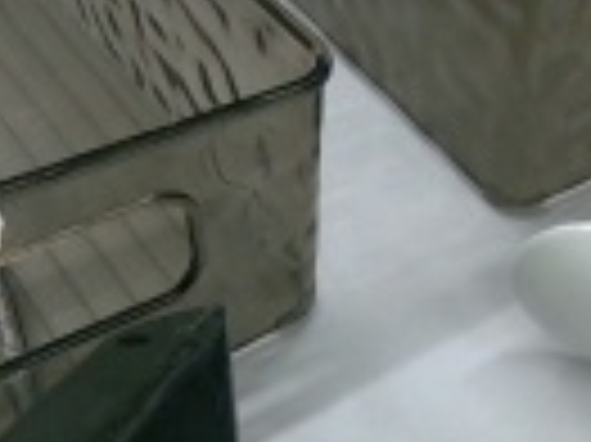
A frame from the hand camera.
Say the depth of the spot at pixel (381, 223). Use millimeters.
approx. 277 mm

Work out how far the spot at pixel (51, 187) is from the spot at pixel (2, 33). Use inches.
approx. 6.6 in

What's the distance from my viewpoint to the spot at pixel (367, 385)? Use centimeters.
approx. 23.9 cm

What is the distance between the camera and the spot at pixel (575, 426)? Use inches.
approx. 9.0 in

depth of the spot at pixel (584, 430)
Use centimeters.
approx. 22.7 cm

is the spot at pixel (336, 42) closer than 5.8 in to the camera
no

